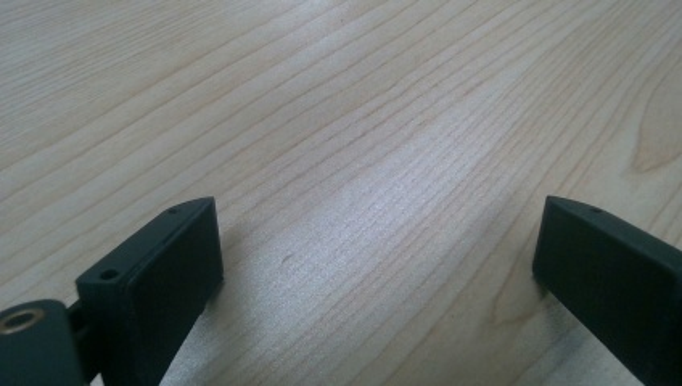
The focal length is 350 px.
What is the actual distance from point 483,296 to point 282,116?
0.09 metres

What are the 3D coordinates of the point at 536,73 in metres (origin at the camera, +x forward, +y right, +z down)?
(0.131, 0.073, -0.045)

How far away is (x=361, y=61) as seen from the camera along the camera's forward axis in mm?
132

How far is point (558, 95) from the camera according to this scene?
0.13 meters

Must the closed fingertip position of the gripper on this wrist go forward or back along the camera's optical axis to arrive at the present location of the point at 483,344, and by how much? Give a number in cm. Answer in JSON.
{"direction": "back", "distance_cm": 2.1}

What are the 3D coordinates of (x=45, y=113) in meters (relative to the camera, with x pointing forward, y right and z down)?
(0.122, -0.104, -0.028)

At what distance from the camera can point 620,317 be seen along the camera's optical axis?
2.61 inches

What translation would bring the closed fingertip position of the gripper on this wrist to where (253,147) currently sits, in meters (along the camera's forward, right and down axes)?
(0.003, -0.039, -0.023)

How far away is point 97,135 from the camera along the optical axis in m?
0.12

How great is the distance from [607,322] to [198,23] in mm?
161

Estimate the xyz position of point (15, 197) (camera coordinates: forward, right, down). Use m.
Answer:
(0.109, -0.103, 0.001)

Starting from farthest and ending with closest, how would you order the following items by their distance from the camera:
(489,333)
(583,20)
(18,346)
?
(583,20)
(489,333)
(18,346)

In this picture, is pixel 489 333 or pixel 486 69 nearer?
pixel 489 333

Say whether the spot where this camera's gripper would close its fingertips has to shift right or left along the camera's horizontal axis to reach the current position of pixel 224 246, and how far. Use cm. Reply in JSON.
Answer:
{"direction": "left", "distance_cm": 4.4}

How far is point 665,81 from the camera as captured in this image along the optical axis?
129 mm

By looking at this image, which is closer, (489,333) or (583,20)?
(489,333)

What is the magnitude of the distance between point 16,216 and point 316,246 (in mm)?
93

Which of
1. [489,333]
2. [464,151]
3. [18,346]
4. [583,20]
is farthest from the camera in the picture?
[583,20]

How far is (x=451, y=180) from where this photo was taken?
0.369 ft

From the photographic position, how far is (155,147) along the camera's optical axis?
0.12 m

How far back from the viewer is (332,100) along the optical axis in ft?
0.41

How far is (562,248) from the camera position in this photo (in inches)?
3.12

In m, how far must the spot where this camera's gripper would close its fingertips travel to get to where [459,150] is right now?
0.04

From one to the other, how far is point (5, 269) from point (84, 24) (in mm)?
98

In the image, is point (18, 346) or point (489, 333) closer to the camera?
point (18, 346)

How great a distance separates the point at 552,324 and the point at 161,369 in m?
0.10

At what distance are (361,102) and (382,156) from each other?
0.02 metres
